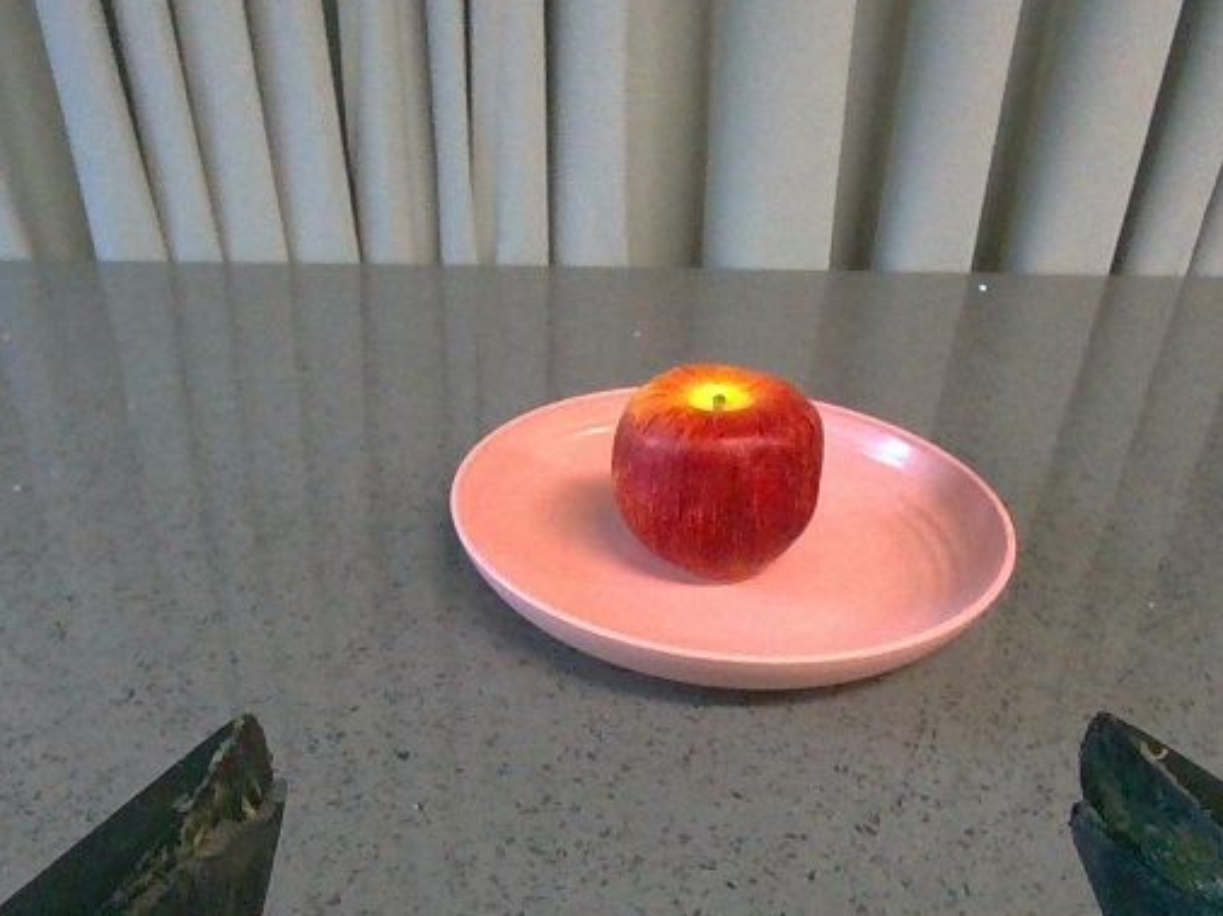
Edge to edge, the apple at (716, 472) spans 7 cm.
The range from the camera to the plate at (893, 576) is 34 cm.
